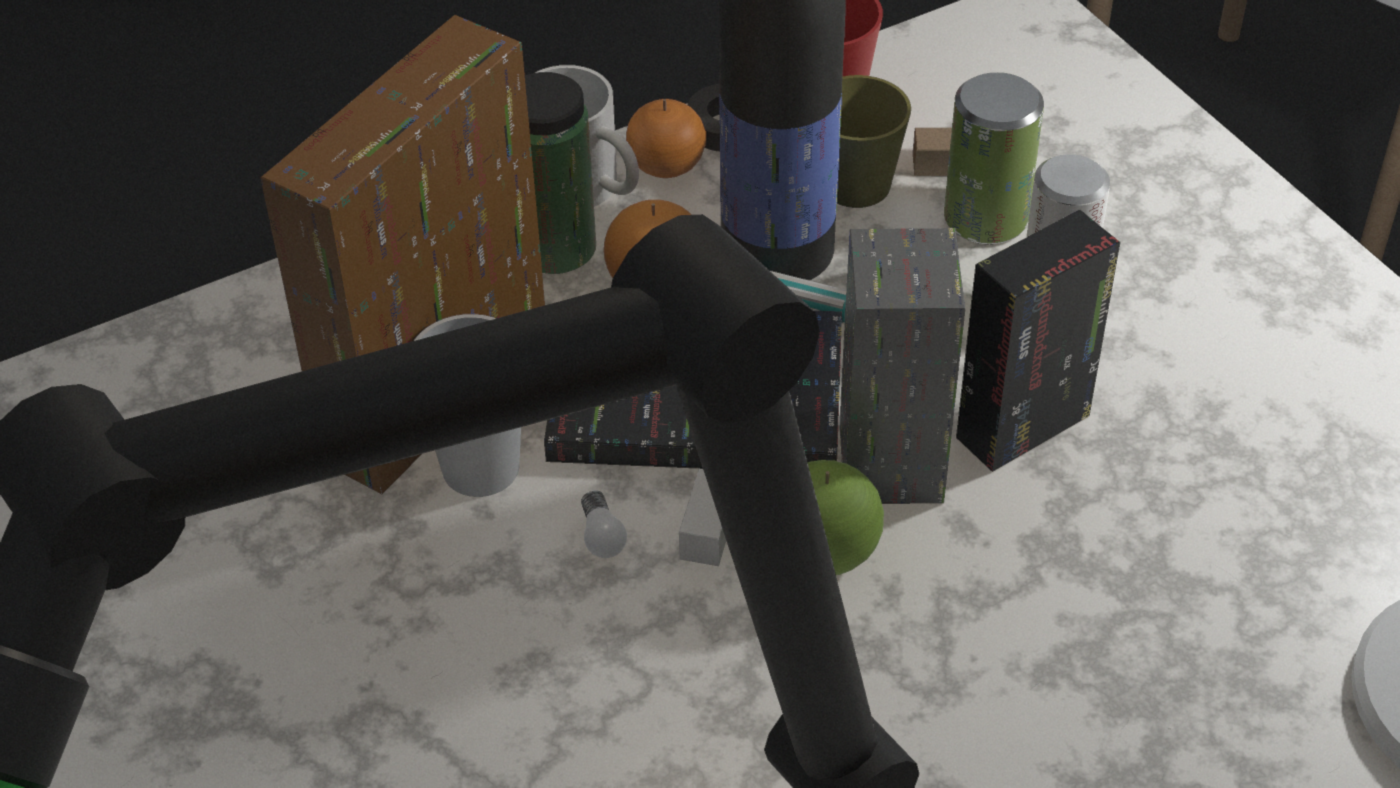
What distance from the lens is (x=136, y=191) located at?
267.5cm

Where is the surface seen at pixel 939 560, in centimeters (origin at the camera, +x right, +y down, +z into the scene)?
(16.1, 11.2, 145.3)

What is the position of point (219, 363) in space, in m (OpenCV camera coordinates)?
(-0.354, -0.022, 1.588)

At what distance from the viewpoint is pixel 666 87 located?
2802 mm

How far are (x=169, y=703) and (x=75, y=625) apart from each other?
1.837 ft

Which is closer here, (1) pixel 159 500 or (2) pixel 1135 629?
(1) pixel 159 500

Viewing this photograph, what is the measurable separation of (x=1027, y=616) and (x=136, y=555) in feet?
2.359

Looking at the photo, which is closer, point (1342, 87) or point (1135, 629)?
point (1135, 629)

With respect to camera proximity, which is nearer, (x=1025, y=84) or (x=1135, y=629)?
(x=1135, y=629)

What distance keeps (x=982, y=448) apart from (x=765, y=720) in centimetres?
26.7

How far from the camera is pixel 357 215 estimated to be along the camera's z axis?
133.2 cm

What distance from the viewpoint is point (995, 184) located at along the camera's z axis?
1615 mm

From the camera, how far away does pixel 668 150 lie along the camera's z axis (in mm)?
1682

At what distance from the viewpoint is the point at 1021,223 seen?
1658 mm

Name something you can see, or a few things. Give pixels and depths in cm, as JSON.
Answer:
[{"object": "box", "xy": [1035, 338], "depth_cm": 142.8}]

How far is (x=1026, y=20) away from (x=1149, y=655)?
2.208 feet

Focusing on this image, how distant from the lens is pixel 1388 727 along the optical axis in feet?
4.384

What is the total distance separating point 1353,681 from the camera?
1.371m
